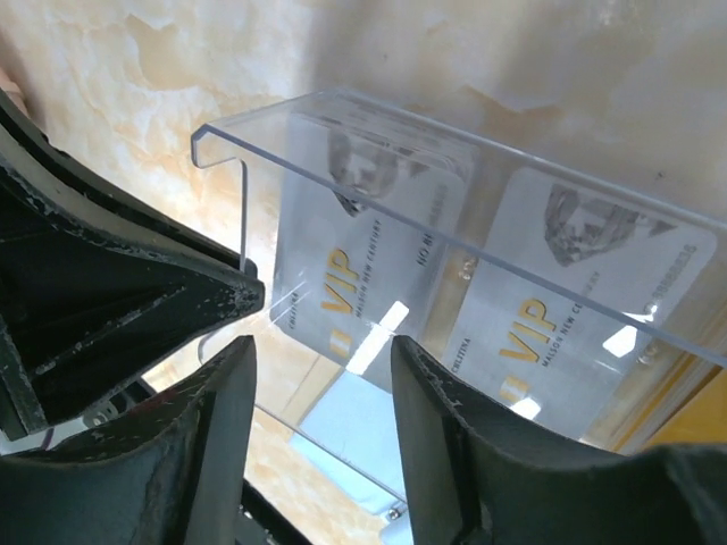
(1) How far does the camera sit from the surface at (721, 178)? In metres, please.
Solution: About 0.126 metres.
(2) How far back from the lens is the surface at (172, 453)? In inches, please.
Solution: About 2.7 inches.
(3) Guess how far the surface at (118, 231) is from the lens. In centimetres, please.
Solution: About 12.1 centimetres.
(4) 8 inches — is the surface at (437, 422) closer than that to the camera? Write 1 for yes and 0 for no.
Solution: 1
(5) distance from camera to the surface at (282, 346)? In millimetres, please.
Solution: About 252 millimetres.
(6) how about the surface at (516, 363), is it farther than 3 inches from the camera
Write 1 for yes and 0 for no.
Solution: 1
